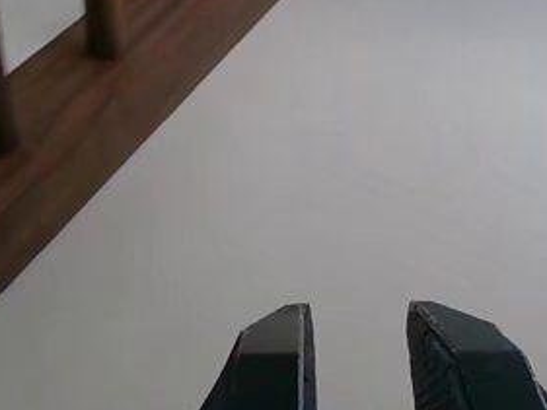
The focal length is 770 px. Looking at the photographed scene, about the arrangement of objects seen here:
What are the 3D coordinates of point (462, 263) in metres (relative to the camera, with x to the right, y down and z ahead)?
(0.044, 0.014, 0.177)

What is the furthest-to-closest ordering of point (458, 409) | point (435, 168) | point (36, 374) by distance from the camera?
point (435, 168), point (36, 374), point (458, 409)

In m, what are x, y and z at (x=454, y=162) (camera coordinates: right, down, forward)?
(0.048, -0.011, 0.203)

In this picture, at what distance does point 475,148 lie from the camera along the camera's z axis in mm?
208

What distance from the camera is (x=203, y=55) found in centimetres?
21.1

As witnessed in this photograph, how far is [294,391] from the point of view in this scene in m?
0.073

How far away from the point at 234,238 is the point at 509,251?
0.214ft

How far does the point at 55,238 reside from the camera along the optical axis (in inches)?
6.71

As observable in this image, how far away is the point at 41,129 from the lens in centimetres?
16.4

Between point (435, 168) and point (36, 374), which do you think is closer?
point (36, 374)

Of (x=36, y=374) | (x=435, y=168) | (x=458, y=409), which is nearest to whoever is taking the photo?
(x=458, y=409)

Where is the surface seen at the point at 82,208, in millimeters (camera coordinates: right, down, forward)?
(-44, 1, 178)

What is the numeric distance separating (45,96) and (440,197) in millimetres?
97

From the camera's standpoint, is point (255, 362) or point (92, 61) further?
point (92, 61)

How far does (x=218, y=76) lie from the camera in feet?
0.719

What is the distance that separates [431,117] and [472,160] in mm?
19

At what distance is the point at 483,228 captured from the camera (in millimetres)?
186

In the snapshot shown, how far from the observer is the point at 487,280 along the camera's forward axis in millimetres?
173

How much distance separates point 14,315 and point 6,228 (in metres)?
0.018

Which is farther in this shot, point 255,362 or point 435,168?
point 435,168

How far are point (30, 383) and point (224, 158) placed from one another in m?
0.077

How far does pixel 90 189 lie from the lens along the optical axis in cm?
17.7

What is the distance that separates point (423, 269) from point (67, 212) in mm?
81
